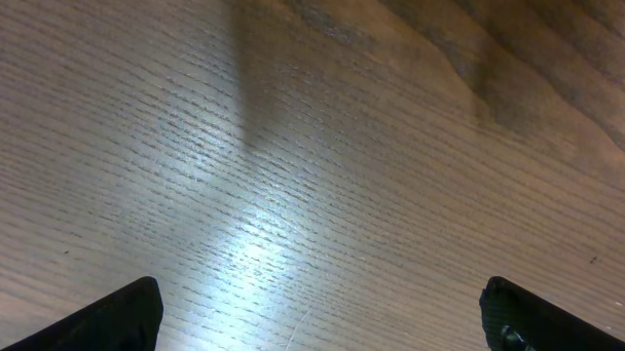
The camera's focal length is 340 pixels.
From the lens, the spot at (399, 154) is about 5.6 inches away.
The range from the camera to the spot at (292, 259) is 6.4 inches.
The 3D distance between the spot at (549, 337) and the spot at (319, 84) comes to 4.1 inches.
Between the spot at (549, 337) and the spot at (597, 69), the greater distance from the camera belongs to the spot at (597, 69).
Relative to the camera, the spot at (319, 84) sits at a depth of 5.1 inches.
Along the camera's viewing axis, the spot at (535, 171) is 5.7 inches out.
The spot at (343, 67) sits 5.0 inches from the camera.
